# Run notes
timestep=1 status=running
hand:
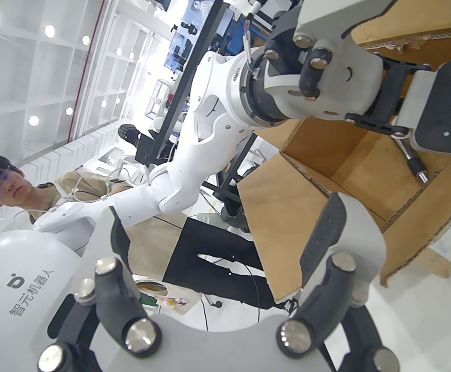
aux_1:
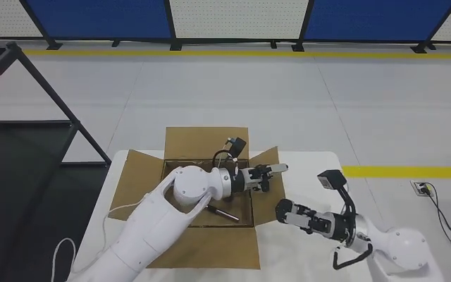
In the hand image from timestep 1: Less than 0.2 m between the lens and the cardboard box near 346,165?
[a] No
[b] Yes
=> [a] No
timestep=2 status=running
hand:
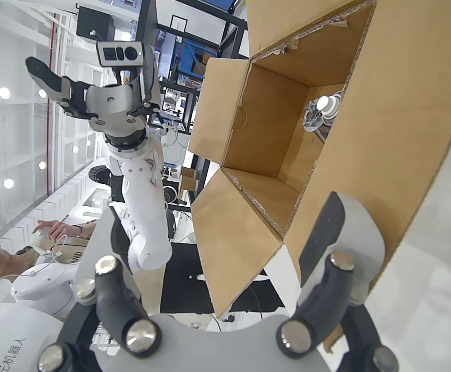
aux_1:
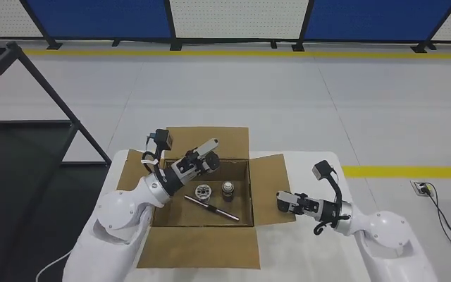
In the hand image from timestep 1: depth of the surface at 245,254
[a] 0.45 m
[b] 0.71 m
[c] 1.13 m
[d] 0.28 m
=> [c] 1.13 m
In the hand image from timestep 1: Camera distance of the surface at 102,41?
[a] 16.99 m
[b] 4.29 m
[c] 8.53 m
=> [b] 4.29 m
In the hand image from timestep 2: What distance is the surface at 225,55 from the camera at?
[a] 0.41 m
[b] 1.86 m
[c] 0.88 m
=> [c] 0.88 m
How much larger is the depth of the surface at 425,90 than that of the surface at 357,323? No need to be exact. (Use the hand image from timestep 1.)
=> 0.05 m
